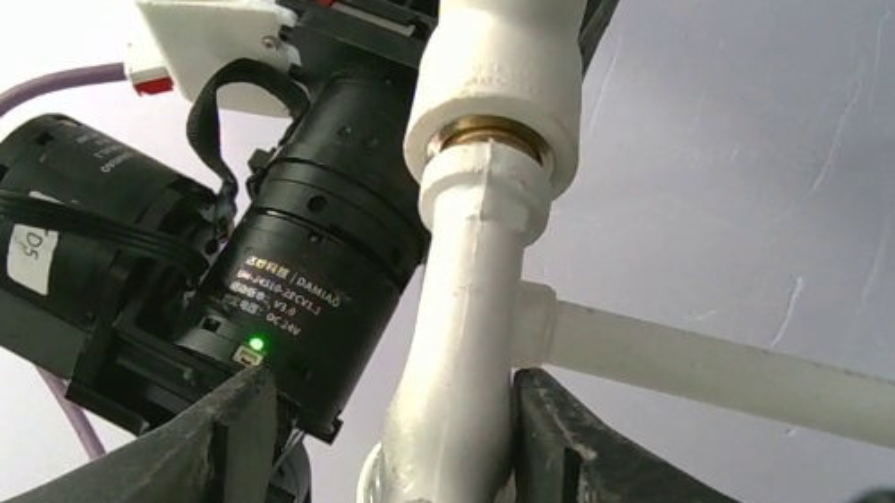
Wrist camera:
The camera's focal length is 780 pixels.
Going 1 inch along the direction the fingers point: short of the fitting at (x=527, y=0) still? Yes.
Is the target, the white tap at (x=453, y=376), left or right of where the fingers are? right
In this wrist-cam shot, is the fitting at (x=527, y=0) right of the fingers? Yes.
